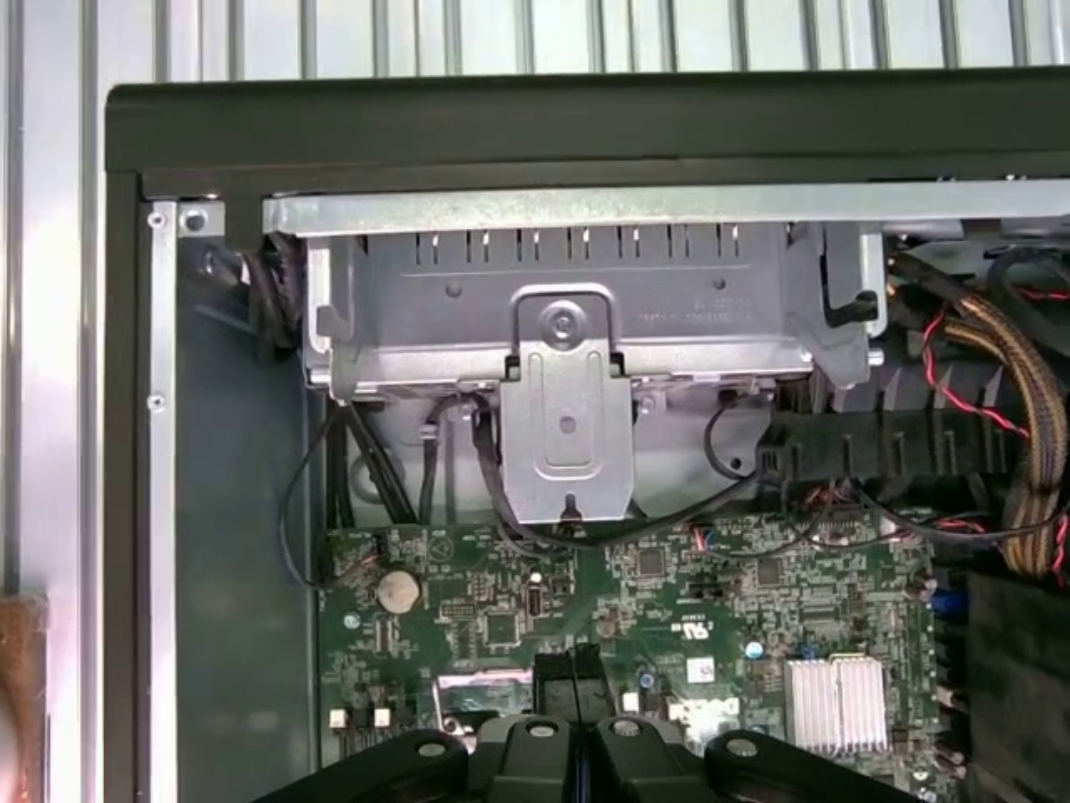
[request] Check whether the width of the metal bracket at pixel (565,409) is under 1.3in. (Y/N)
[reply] N
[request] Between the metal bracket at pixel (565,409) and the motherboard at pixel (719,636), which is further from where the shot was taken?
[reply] the motherboard
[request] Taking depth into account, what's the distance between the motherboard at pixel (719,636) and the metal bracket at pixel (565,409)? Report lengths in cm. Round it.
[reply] about 16cm
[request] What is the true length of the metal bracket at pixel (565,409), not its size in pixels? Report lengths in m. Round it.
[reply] about 0.08m
